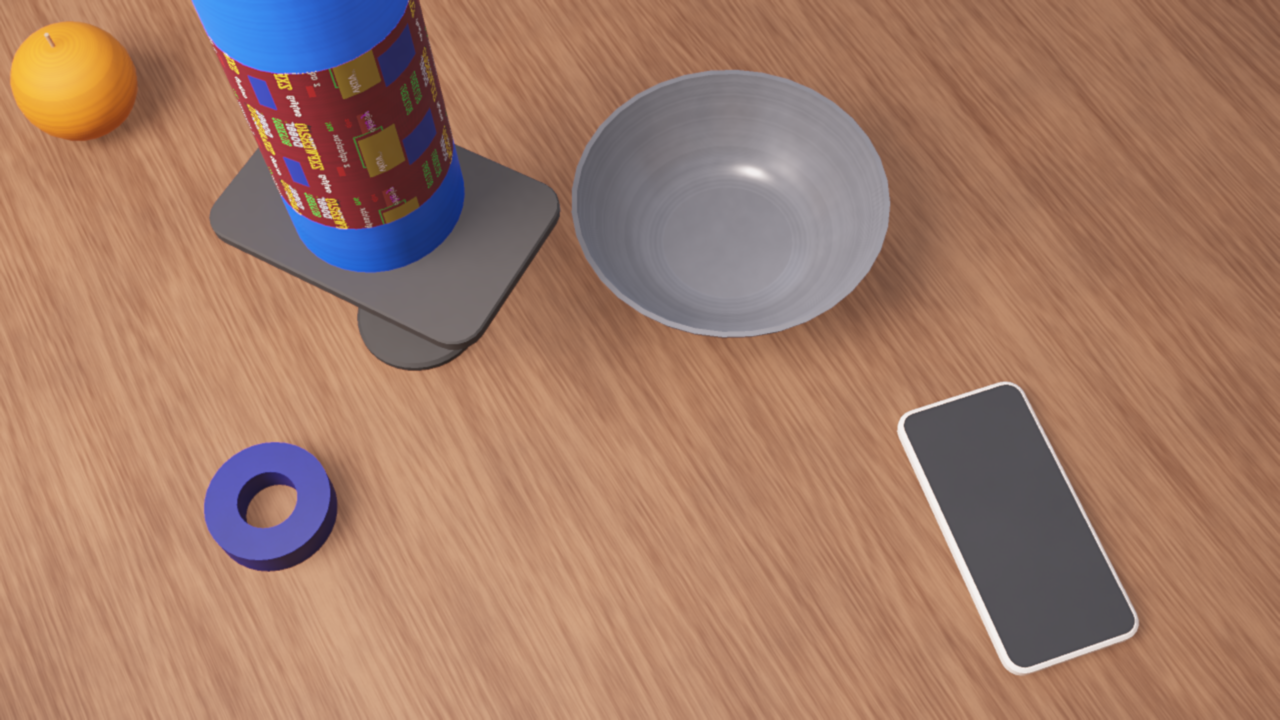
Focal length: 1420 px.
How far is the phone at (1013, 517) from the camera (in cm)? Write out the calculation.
Real size ≈ 15.1 cm
Opposite edges: (958, 396), (1077, 657)
Size in pixels = sqrt((1077 - 958)^2 + (657 - 396)^2) = 287 px
Distance = focal length * real size / size in pixels = 1420 * 15.1 / 287 = 74.7 cm
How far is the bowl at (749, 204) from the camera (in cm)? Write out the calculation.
Real size ≈ 17.6 cm
Opposite edges: (572, 204), (889, 204)
Size in pixels = 889 - 572 = 317 px
Distance = focal length * real size / size in pixels = 1420 * 17.6 / 317 = 78.8 cm
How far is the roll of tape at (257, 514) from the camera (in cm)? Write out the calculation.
Real size ≈ 6.6 cm
Opposite edges: (215, 540), (326, 473)
Size in pixels = sqrt((326 - 215)^2 + (540 - 473)^2) = 130 px
Distance = focal length * real size / size in pixels = 1420 * 6.6 / 130 = 72.1 cm
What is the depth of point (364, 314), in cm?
81.4
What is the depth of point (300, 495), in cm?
75.2
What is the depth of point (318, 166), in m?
0.622
